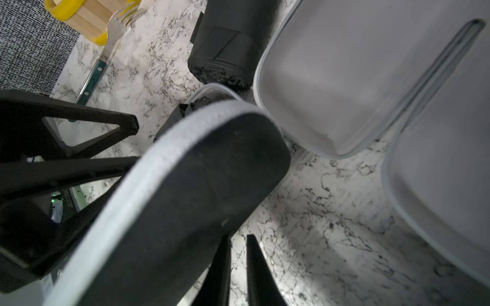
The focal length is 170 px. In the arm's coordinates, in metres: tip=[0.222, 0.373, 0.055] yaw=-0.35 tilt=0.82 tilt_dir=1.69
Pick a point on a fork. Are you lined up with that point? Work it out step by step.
Fork: pixel (111, 28)
Where the gripper would land if lowered straight down: (264, 230)
Error right in the image ≈ -0.246 m
Error up in the image ≈ 0.270 m
Image right, in the arm's axes = (cos(yaw), sin(yaw)) = (cos(-0.35), sin(-0.35)) = (0.939, -0.343)
Image up, in the arm's axes = (-sin(yaw), cos(yaw)) = (0.343, 0.939)
Move = error right × image right + error up × image up = -0.246 × (0.939, -0.343) + 0.270 × (0.343, 0.939) = (-0.138, 0.338) m
Goal = tip + move = (0.222, 0.373) + (-0.138, 0.338) = (0.084, 0.711) m
Length of the move = √((-0.138)² + 0.338²) = 0.365 m
Lined up (within 0.02 m)? 0.365 ≥ 0.02, so no
